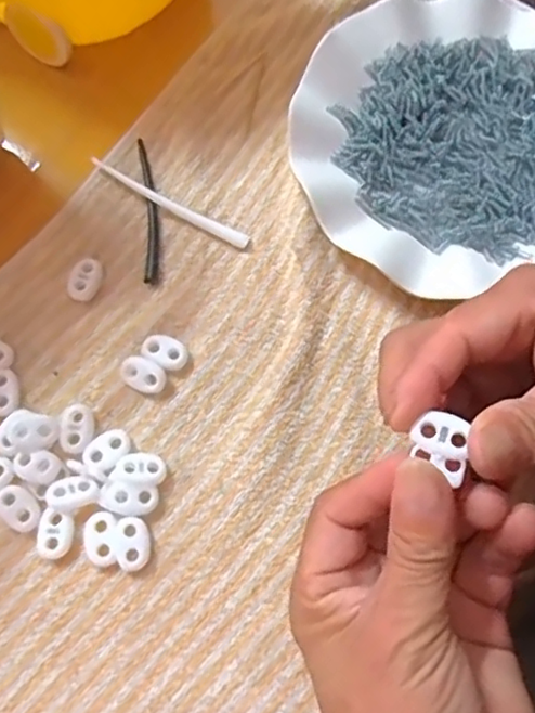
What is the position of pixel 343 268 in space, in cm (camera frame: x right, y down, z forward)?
(3.9, -4.5, 33.7)

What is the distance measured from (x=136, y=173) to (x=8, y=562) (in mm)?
201

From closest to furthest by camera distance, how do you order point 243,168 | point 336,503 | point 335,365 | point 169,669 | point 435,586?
point 435,586 < point 336,503 < point 169,669 < point 335,365 < point 243,168

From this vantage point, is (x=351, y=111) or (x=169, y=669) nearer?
(x=169, y=669)

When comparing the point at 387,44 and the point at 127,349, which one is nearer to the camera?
the point at 127,349

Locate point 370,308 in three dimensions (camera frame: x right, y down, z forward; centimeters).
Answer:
(5.1, -2.4, 33.0)

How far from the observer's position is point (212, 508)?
0.300 m

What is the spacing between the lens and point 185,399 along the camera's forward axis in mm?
317

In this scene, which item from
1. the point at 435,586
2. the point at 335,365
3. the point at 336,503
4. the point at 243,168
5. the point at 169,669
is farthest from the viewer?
the point at 243,168

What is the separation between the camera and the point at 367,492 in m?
0.241

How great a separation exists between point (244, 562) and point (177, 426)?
0.068 metres

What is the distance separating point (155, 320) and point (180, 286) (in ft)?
0.071

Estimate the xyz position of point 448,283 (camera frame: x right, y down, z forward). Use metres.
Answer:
(0.087, -0.035, 0.318)

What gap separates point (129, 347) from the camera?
0.322 m

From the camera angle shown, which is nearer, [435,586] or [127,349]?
[435,586]

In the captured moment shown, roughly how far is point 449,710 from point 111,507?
0.157 m

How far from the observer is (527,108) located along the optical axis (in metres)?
0.356

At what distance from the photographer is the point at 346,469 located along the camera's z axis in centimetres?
30.6

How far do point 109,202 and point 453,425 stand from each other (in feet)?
0.700

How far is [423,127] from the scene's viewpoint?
0.350 metres

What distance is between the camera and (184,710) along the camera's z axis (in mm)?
275

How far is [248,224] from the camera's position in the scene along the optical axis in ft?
1.130

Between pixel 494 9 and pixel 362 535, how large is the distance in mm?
300
